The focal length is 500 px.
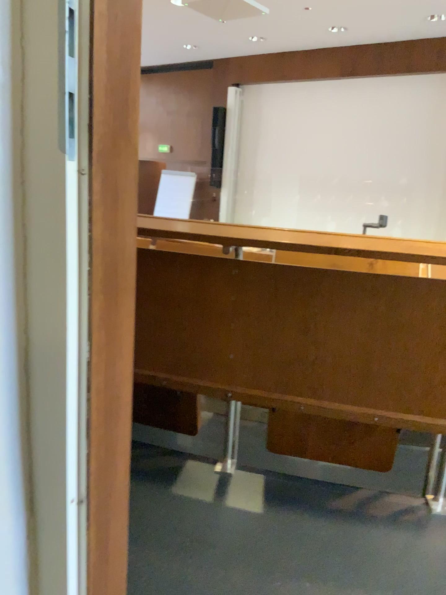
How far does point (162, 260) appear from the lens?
147cm

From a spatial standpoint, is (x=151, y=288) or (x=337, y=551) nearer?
(x=337, y=551)

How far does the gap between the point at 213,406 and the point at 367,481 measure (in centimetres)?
68

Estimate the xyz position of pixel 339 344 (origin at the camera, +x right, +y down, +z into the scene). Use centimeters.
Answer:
(33, 15, 141)

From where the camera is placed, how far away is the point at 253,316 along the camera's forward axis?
57.2 inches

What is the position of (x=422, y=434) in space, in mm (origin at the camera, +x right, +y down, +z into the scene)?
(866, 620, 2141)

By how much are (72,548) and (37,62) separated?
0.55m

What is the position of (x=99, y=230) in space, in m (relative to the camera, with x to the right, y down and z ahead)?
(-0.14, -0.07, 0.55)

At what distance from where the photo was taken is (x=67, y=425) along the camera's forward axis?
0.56 m

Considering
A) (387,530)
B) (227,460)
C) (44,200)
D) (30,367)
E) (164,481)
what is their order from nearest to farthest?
(44,200) < (30,367) < (387,530) < (164,481) < (227,460)

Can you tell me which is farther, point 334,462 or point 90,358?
point 334,462

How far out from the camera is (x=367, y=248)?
1.20 metres

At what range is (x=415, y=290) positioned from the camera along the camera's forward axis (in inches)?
52.2

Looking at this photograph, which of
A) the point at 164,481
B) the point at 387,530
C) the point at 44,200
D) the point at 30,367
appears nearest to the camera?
the point at 44,200

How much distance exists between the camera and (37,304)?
21.0 inches

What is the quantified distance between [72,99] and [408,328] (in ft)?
3.71

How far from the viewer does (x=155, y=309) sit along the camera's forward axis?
1.53 meters

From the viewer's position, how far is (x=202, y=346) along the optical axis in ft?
5.01

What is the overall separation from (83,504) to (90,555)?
85 millimetres

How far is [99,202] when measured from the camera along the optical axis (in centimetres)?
54

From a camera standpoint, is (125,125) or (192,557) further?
(192,557)

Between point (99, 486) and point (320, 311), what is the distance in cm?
90

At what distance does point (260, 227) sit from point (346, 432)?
741mm
